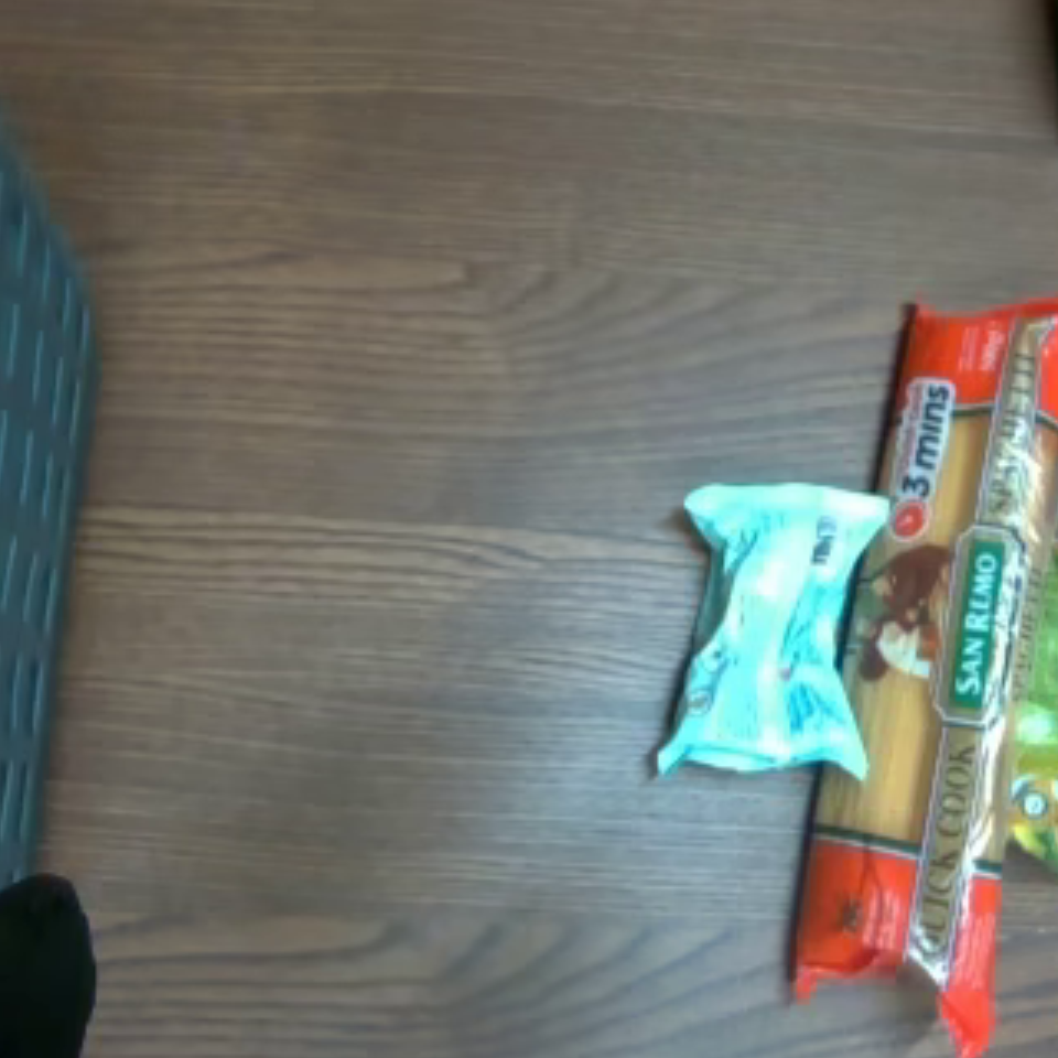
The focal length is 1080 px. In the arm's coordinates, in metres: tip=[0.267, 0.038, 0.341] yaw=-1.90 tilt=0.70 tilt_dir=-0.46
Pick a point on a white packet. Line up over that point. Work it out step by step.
White packet: pixel (768, 709)
Spot straight below the gripper: (543, 847)
Gap right in the image ~ 0.085 m
Gap up in the image ~ 0.053 m
Image right, in the arm's axes = (cos(yaw), sin(yaw)) = (cos(-1.90), sin(-1.90)) = (-0.323, -0.946)
Image up, in the arm's axes = (-sin(yaw), cos(yaw)) = (0.946, -0.323)
Move = gap right * image right + gap up * image up = 0.085 * (-0.323, -0.946) + 0.053 * (0.946, -0.323) = (0.023, -0.098) m
New position = tip + move = (0.267, 0.038) + (0.023, -0.098) = (0.290, -0.060) m
Distance to move = sqrt(0.023**2 + (-0.098)**2) = 0.101 m
Lined up before moving (within 0.02 m)? 0.101 >= 0.02, so no
